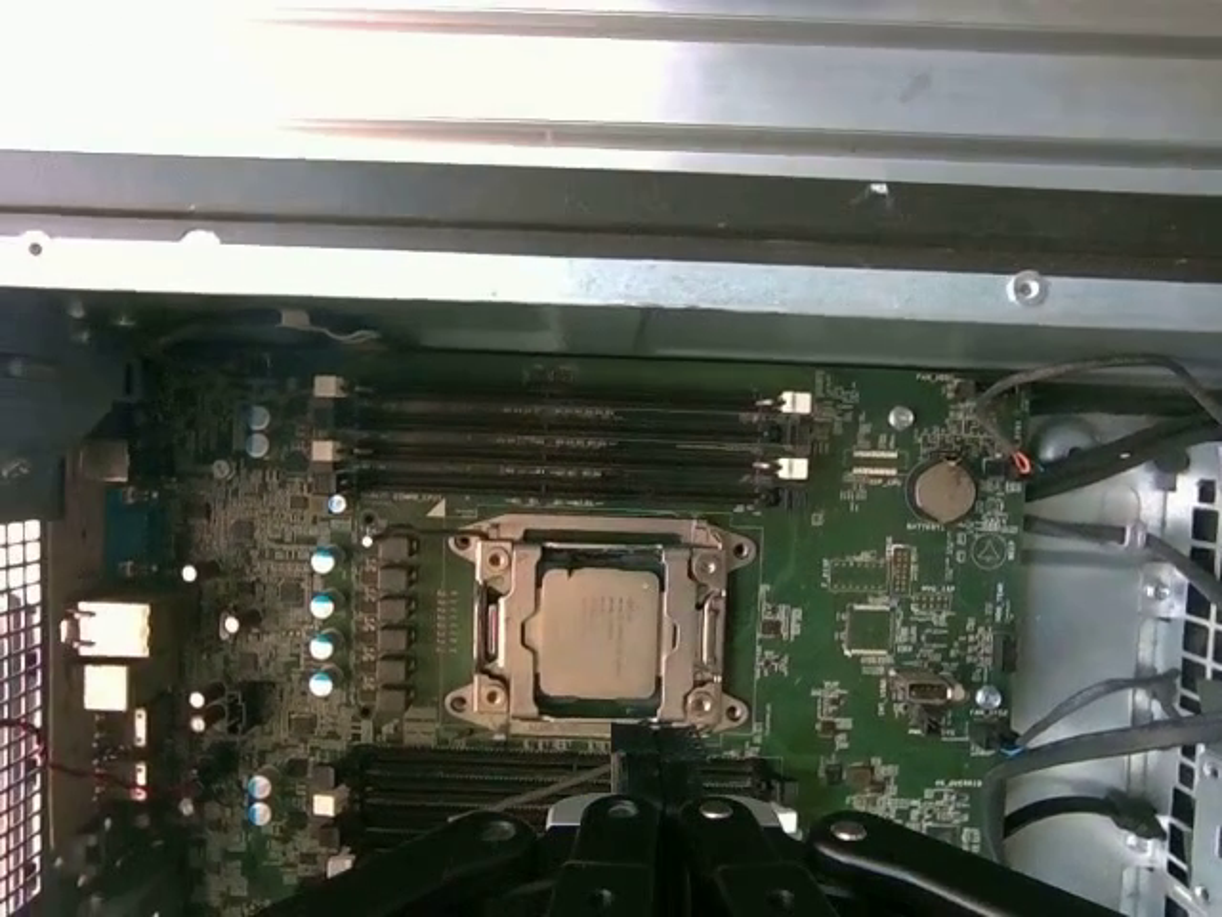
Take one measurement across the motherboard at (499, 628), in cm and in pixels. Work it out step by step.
Real size ≈ 28.8 cm
Edge pixels: (191, 634), (1013, 619)
Size in pixels = √((1013 - 191)² + (634 - 619)²) = 822 px
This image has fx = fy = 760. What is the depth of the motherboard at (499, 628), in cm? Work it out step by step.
Distance = focal length × real size / size in pixels = 760 × 28.8 / 822 = 26.6 cm
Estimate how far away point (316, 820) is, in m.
0.248
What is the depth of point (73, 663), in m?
0.233
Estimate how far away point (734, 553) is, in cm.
26.0
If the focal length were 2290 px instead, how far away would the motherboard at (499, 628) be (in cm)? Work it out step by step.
Distance = focal length × real size / size in pixels = 2290 × 28.8 / 822 = 80.2 cm
